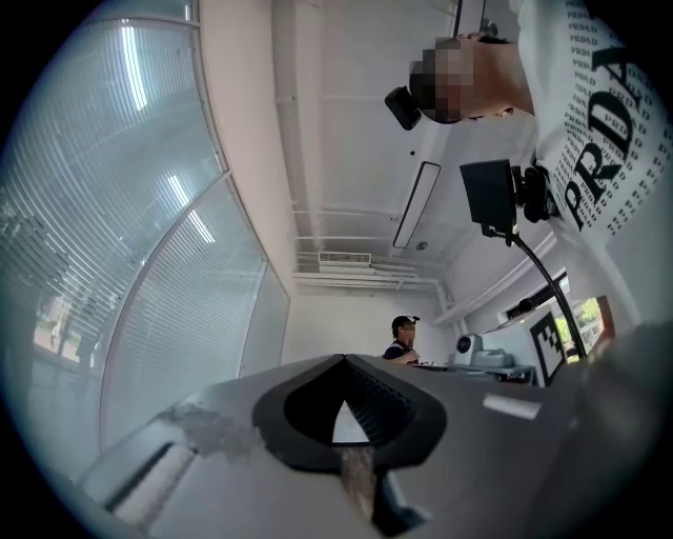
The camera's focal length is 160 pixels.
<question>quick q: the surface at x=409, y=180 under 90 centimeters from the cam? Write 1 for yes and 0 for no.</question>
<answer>0</answer>
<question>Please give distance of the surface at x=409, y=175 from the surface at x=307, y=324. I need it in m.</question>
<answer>It comes to 3.031 meters.</answer>
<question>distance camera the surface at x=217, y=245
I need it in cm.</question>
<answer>100.1 centimeters, roughly.</answer>
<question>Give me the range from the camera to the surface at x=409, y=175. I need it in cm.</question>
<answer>Its depth is about 199.1 centimeters.</answer>
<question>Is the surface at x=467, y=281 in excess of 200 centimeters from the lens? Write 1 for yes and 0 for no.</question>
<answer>1</answer>
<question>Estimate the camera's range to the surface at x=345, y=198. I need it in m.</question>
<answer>The depth is 2.368 meters.</answer>
